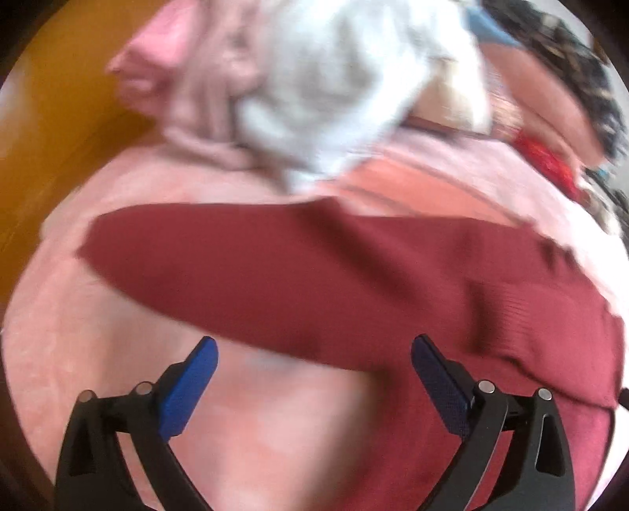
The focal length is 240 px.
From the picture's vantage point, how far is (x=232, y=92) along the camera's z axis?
24.4 centimetres

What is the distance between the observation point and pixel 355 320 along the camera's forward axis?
185mm

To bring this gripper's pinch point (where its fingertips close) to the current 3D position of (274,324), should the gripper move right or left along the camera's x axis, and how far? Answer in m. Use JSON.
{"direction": "left", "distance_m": 0.031}

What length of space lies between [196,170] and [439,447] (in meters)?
0.424

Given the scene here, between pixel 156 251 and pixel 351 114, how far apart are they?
0.824 ft

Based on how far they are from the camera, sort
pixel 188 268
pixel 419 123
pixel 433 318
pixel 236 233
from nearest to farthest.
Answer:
1. pixel 433 318
2. pixel 188 268
3. pixel 236 233
4. pixel 419 123

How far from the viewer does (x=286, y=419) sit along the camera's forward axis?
0.491 ft

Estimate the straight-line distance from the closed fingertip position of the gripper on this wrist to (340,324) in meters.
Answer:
0.058

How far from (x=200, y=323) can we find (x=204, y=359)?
10.5 centimetres

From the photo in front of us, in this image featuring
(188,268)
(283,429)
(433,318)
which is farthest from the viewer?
(188,268)

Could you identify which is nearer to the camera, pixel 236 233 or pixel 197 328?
pixel 197 328

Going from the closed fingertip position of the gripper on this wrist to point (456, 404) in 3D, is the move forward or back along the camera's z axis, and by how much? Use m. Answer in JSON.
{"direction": "back", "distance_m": 0.066}

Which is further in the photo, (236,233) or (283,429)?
(236,233)

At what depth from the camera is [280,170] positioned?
0.271m

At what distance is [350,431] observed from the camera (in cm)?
14.5

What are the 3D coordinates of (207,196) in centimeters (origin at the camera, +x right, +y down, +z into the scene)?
(-13.5, -9.1, 27.6)

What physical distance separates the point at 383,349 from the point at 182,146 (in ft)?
1.171

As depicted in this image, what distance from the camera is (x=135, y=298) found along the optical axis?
195mm

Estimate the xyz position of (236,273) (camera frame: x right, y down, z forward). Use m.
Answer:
(-0.069, 0.005, 0.207)

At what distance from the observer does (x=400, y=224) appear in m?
0.241

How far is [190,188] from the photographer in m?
0.285

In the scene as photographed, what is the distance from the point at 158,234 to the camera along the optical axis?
232mm

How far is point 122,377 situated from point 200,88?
1.108ft

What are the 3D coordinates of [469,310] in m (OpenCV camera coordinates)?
(0.139, 0.038, 0.183)

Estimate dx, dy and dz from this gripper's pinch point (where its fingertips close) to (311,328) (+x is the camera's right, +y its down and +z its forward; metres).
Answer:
(-0.002, 0.012, 0.052)

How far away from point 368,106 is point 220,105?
190 mm

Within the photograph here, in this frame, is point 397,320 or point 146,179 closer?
point 397,320
